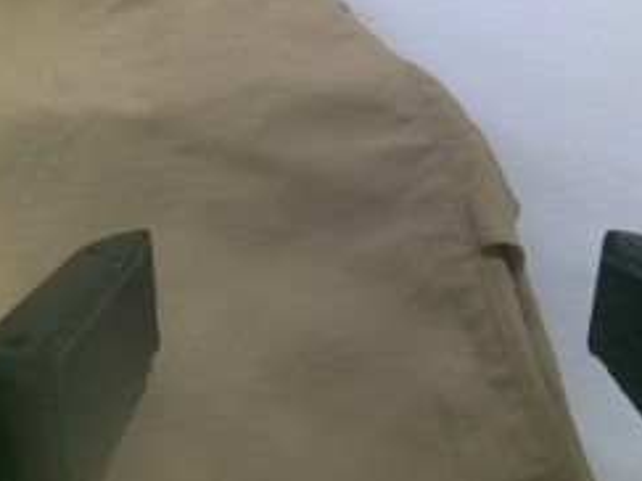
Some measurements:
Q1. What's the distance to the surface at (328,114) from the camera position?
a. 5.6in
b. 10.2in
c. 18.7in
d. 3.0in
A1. a.

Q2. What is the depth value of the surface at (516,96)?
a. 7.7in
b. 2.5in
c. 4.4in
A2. a.

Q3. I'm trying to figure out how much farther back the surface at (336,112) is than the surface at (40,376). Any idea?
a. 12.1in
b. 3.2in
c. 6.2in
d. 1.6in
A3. b.

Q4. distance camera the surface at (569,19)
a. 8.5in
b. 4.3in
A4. a.

